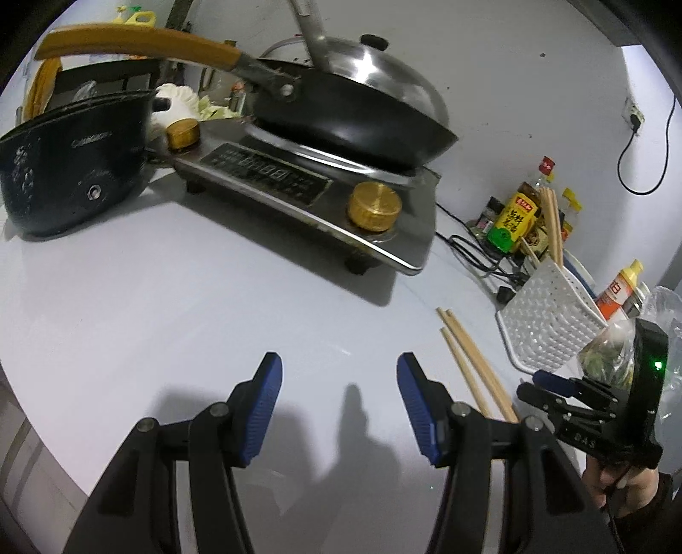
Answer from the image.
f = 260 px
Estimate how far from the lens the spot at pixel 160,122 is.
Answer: ~10.8 in
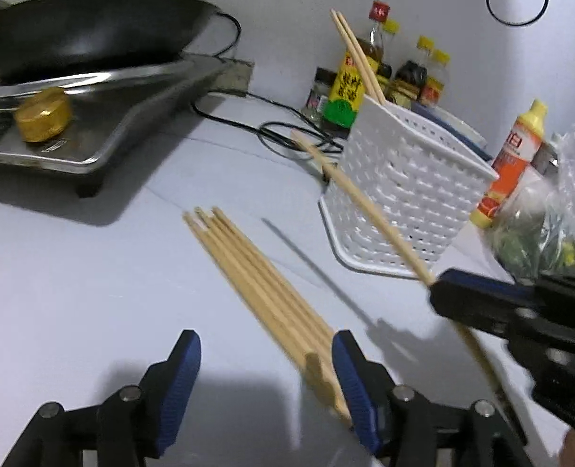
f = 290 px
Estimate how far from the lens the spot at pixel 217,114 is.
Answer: ~16.5 in
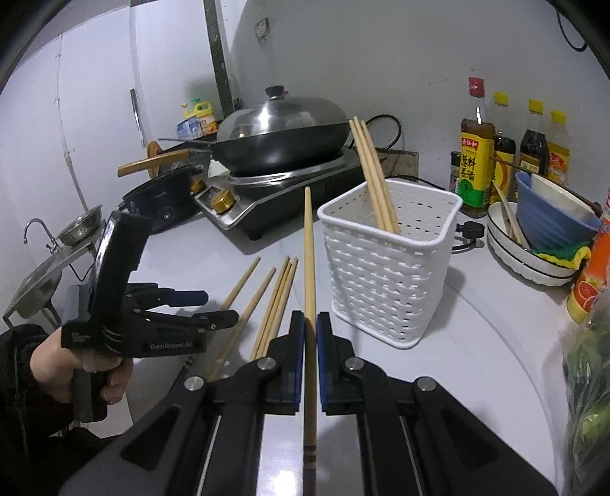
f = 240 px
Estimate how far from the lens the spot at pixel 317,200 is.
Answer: ~17.4 in
